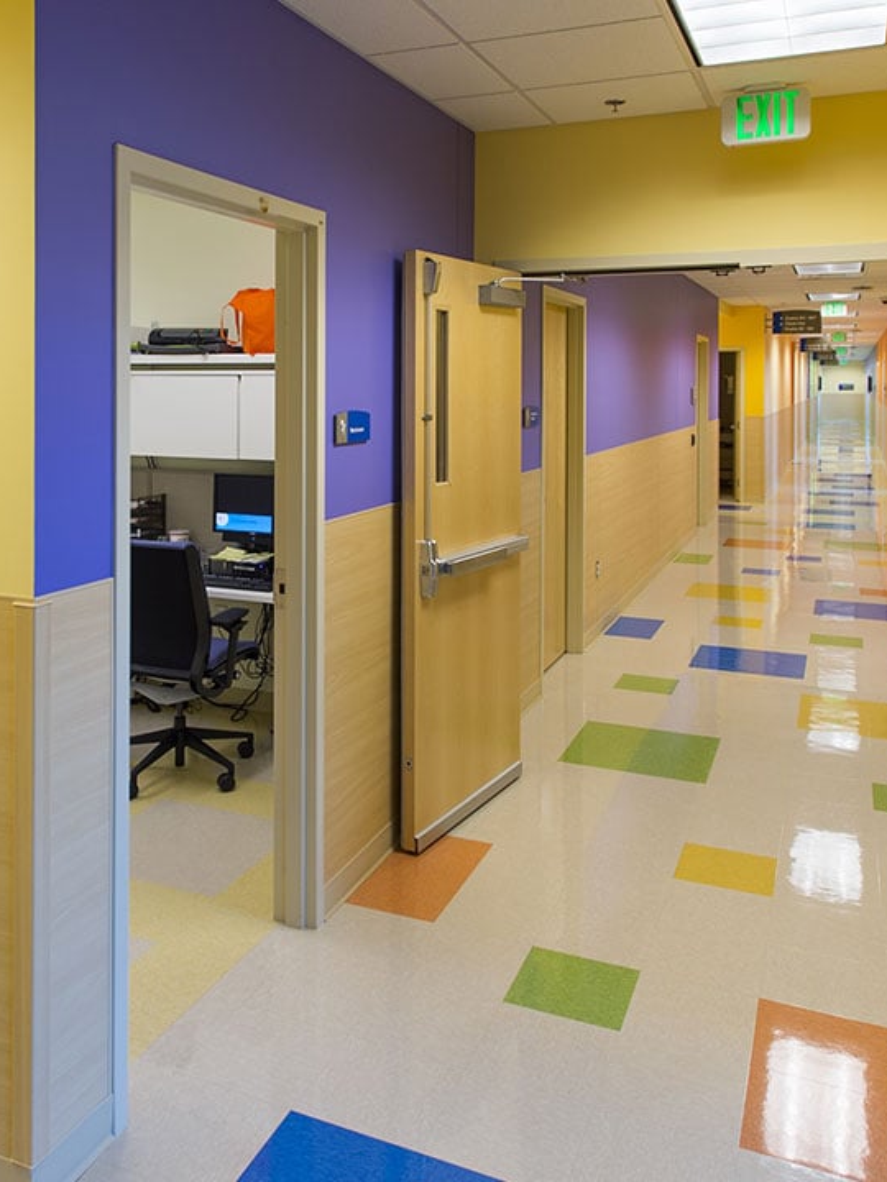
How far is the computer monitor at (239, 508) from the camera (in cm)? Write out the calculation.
Opposite edges: (249, 474), (249, 551)
Physical size ≈ 36.5 cm
Size in the image = 551 - 474 = 77 px
Focal length ≈ 1190 px
Depth = focal length · physical size / size in the image = 1190 · 36.5 / 77 = 564.1 cm
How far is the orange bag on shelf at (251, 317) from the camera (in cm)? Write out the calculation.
Opposite edges: (251, 287), (251, 354)
Physical size ≈ 30.1 cm
Size in the image = 354 - 287 = 67 px
Depth = focal length · physical size / size in the image = 1190 · 30.1 / 67 = 534.6 cm
